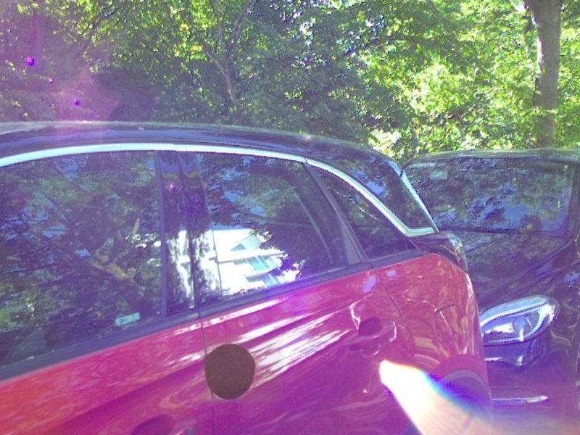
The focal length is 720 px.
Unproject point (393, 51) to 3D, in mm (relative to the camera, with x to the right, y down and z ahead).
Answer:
(1489, -2395, 11161)

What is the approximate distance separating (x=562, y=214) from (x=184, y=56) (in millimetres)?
8155

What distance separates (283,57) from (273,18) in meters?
2.50

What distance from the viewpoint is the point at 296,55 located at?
809 centimetres

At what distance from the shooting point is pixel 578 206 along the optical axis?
16.2 feet

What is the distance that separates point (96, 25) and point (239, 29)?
2143 millimetres

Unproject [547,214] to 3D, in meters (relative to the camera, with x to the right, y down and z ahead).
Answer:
(1.54, -0.04, 4.97)

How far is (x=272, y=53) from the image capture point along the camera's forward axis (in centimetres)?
793

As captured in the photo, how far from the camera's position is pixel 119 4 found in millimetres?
10191

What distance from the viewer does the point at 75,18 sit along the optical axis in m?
10.1

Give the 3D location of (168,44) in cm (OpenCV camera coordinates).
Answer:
(-196, -272, 1155)

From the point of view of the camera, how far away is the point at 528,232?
183 inches

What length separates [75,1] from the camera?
9.33 metres

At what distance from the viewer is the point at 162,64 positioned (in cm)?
1187

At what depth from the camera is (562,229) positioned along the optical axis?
4.73 meters
